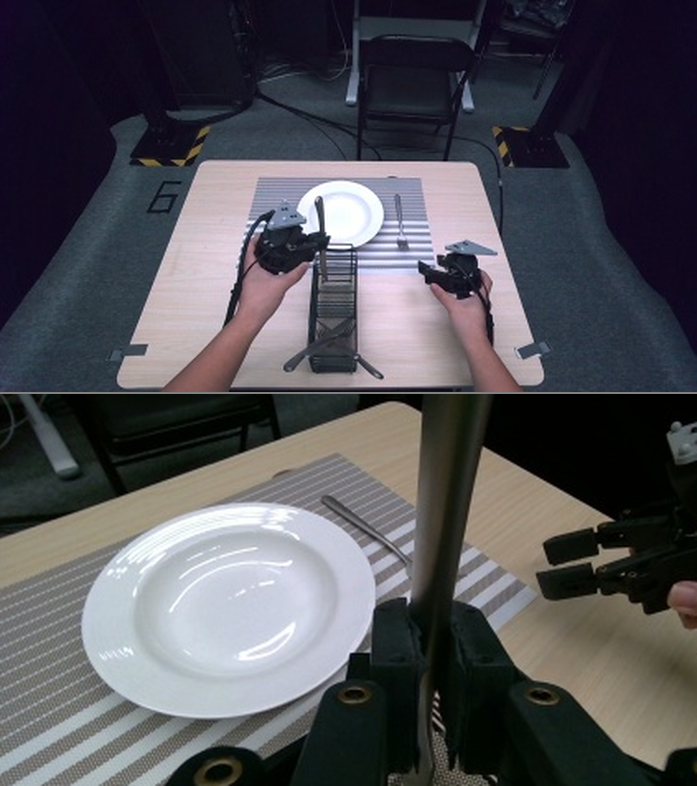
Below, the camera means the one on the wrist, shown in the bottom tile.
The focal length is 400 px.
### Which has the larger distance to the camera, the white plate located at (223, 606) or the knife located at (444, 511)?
The white plate, it's more distant.

